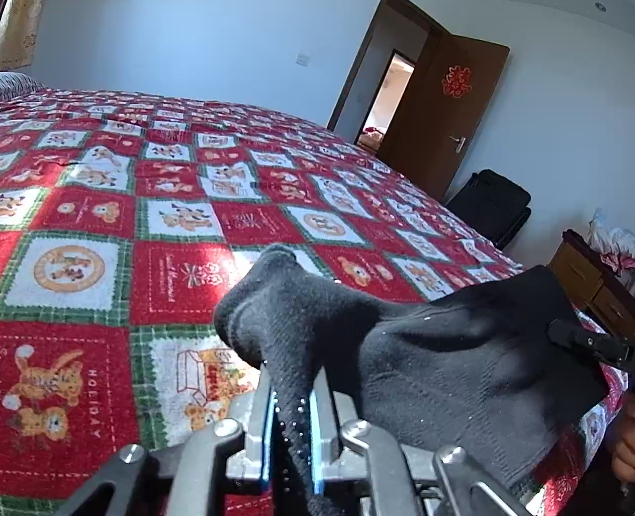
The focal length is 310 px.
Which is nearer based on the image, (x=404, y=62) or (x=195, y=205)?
(x=195, y=205)

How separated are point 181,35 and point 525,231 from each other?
282.7cm

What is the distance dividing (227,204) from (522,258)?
2298 millimetres

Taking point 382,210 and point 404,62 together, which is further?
point 404,62

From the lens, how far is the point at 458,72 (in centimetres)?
224.9

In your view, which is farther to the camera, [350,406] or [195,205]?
[195,205]

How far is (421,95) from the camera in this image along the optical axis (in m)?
2.640

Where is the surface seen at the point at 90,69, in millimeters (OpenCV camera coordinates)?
(-1487, -1367, 1380)

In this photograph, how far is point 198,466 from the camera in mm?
54

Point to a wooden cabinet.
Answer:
[586,279]

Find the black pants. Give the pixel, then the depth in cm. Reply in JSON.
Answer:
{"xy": [426, 350], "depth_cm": 17.0}

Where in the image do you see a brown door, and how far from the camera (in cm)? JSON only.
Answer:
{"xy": [441, 103], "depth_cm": 245.4}

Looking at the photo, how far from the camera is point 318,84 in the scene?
227.9 centimetres

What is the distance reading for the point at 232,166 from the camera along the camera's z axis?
0.464 m

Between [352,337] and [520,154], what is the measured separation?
257.0cm

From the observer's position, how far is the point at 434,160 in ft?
8.391

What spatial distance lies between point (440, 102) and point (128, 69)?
2587mm

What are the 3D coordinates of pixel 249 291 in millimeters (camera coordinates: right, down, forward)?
(-32, 16, 143)

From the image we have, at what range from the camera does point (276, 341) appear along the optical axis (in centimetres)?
11.1

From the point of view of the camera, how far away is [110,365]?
0.401 ft
